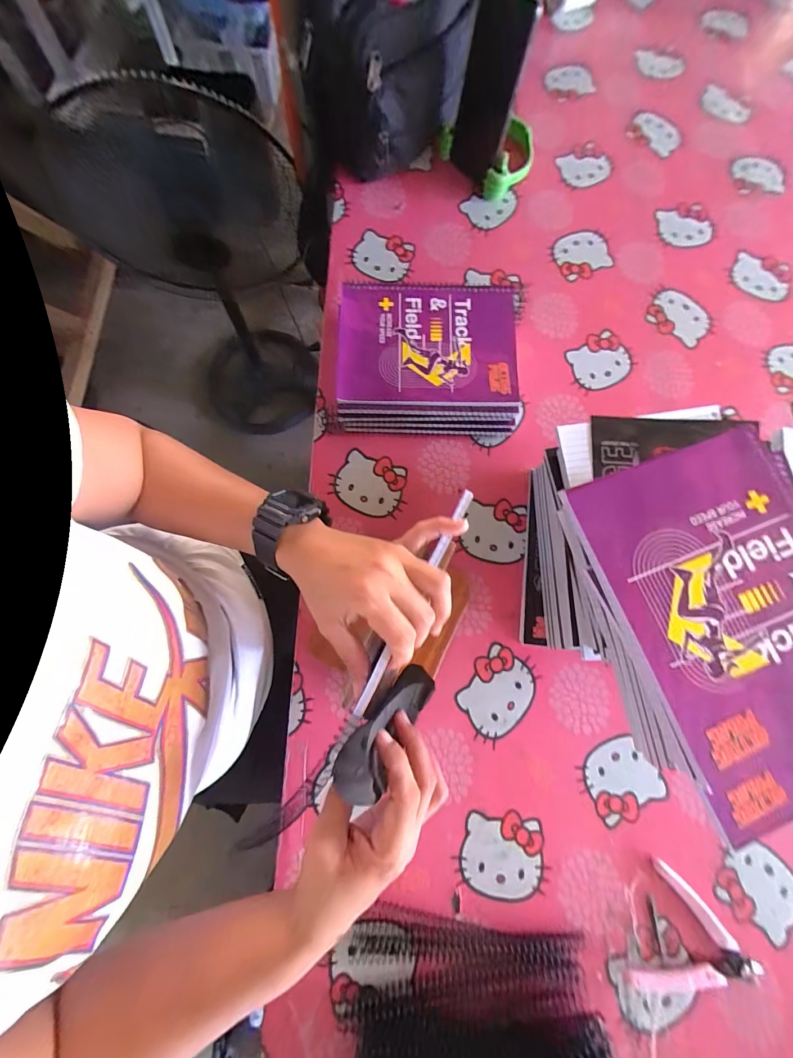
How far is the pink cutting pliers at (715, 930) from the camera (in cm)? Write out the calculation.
Opposite edges: (625, 972), (764, 972)
Actual size across the line of sight ≈ 12.8 cm
Size in the image = 764 - 625 = 139 px
Focal length ≈ 370 px
Distance from the camera = focal length × actual size / size in the image = 370 × 12.8 / 139 = 34.1 cm
